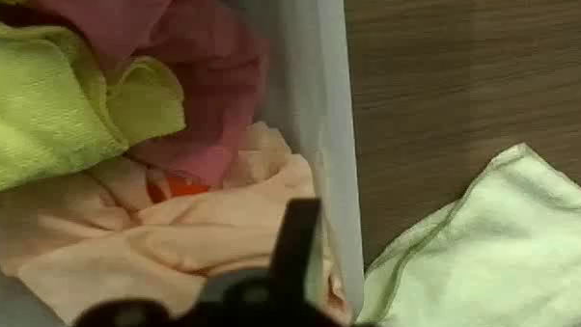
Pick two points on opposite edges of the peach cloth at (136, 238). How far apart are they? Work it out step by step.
Real size ≈ 20.6 cm
Edges: (3, 271), (314, 194)
Size in pixels = √((314 − 3)² + (271 − 194)²) = 320 px
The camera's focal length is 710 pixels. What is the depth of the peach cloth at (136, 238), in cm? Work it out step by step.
Depth = focal length × real size / size in pixels = 710 × 20.6 / 320 = 45.7 cm
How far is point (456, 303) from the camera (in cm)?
60.7
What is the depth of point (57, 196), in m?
0.43
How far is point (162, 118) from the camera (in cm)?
40.8
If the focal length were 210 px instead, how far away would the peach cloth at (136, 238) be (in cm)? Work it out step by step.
Depth = focal length × real size / size in pixels = 210 × 20.6 / 320 = 13.5 cm
